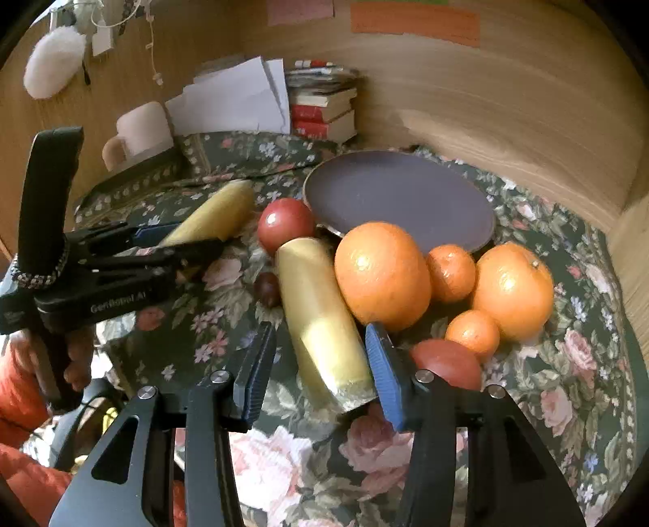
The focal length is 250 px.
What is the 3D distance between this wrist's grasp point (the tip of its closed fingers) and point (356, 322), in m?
0.021

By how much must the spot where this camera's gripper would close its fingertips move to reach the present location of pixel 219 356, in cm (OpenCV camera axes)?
(-6.1, 1.6, 0.7)

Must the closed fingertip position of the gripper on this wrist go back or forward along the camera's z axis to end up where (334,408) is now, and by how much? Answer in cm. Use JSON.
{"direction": "back", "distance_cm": 3.5}

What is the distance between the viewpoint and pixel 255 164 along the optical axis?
320 millimetres

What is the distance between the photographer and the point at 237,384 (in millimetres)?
69

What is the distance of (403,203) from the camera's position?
0.779 ft

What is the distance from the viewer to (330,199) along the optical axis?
24.0 centimetres

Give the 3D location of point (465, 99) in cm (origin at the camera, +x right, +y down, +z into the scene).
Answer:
(21.9, -25.2, 26.2)

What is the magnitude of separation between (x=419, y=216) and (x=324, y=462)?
215mm

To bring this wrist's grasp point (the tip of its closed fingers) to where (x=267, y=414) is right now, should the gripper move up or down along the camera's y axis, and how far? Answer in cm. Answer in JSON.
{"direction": "down", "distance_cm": 4.0}

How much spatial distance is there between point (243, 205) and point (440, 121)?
0.328 m

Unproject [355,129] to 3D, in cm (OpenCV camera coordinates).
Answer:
(6.7, -25.2, 40.2)

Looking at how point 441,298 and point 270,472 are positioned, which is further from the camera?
point 441,298

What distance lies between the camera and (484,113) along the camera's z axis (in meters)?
0.256

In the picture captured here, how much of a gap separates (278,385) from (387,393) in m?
0.074

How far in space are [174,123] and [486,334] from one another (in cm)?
52.3

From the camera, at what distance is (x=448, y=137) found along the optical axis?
1.051 ft

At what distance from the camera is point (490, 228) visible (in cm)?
18.7

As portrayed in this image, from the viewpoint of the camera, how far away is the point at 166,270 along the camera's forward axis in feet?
0.427

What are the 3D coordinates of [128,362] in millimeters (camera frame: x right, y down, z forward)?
(-143, 71, 139)

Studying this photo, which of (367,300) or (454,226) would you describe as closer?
(367,300)

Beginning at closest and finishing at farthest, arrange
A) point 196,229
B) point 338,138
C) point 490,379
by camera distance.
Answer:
point 490,379, point 196,229, point 338,138

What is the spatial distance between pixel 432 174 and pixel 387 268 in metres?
0.222

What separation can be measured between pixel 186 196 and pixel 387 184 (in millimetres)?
232

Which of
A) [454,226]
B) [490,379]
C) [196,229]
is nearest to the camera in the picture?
[490,379]

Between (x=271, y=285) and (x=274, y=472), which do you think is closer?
(x=274, y=472)

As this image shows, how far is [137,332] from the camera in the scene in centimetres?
15.4
